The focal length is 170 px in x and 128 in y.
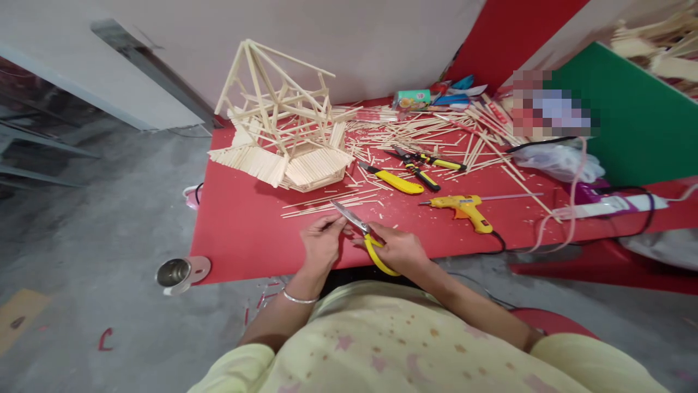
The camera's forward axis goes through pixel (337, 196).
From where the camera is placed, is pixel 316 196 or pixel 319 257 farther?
pixel 316 196

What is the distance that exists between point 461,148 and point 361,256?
17.58 inches

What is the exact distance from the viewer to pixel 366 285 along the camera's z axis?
1.316 ft

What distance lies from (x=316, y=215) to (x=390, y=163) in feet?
0.865

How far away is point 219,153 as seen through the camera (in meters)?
0.297

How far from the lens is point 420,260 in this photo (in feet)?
0.910

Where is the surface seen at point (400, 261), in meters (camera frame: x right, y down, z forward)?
(0.101, 0.138, 0.276)

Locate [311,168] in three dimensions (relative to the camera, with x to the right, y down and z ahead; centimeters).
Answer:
(-4.4, -6.6, 29.5)

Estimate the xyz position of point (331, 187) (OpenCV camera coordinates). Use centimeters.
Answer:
(-1.4, -3.2, 43.7)

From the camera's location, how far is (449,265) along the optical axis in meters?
0.951

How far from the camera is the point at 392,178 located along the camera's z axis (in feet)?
1.361

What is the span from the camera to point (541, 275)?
0.891 m

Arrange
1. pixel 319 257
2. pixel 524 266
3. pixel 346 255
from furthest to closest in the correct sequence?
pixel 524 266
pixel 346 255
pixel 319 257

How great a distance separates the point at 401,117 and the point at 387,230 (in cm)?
43.7

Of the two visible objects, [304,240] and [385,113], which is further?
[385,113]

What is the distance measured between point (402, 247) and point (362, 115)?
47.6 cm

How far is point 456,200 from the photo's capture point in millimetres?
378

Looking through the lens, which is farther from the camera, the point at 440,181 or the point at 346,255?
the point at 440,181

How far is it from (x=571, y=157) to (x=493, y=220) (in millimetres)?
228

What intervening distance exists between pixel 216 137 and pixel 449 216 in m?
0.732

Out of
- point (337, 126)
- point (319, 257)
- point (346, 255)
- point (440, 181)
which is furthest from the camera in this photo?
point (440, 181)

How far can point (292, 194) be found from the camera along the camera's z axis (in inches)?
17.43

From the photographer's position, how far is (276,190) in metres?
0.454
